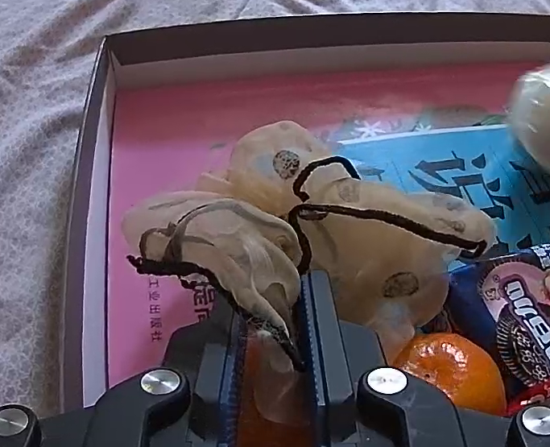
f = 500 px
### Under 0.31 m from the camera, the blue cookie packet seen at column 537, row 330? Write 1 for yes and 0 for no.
1

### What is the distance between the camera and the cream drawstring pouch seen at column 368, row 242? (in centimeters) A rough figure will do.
Around 12 cm.

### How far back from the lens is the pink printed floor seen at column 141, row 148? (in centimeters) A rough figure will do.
Around 20 cm.

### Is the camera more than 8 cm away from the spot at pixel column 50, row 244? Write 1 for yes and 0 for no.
1

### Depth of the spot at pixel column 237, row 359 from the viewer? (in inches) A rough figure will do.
Depth: 4 in.

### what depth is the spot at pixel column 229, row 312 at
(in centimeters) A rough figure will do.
It's roughly 10 cm from the lens.

